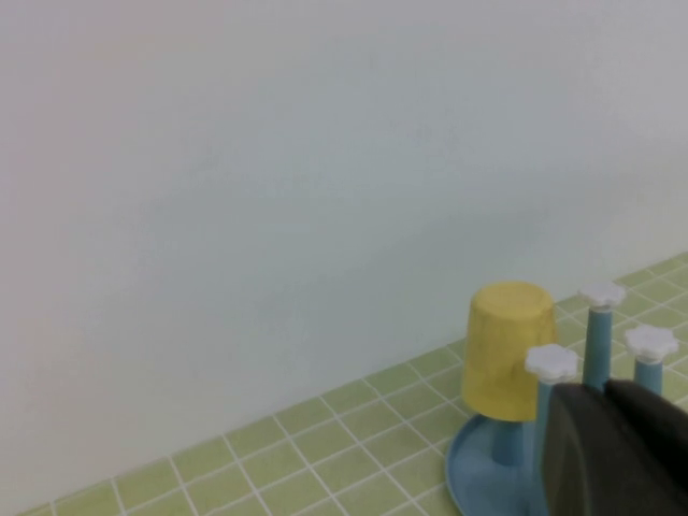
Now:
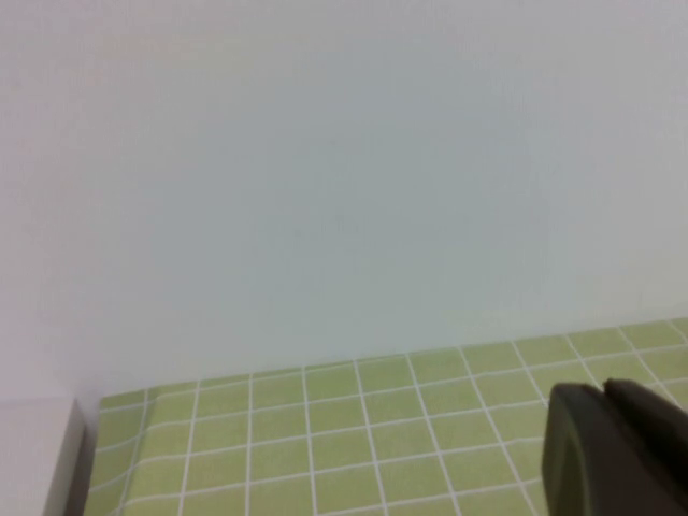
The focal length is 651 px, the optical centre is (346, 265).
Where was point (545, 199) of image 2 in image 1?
[223, 291]
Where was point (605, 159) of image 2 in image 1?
[270, 245]
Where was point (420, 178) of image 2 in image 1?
[84, 293]
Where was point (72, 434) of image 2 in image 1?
out of view
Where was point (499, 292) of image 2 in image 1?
[200, 390]
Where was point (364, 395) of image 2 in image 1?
out of view
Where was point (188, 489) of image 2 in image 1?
out of view
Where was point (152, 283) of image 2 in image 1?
out of view
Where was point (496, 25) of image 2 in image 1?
[128, 134]
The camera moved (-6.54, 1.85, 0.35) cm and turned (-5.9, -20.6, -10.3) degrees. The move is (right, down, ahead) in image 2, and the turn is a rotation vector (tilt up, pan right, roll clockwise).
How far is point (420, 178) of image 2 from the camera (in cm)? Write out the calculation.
Same point in image 1: (84, 293)
Lens distortion: small
Without the rotation = (84, 293) rotated by (5.9, 20.6, 10.3) degrees = (335, 202)
Shift in x = 335 - 420 = -85 px
Pixels from centre = 335 - 346 = -11 px
Depth = (focal length * move right - pixels from centre * move ahead) / shift = (651 * (-6.54) - (-11) * 0.35) / (-85) = (-4257.54 - (-3.85)) / (-85) = -4253.69 / (-85) = 50.0 cm
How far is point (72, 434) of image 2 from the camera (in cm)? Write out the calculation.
Same point in image 1: out of view, so can't triangulate
Depth ~ 58.7 cm
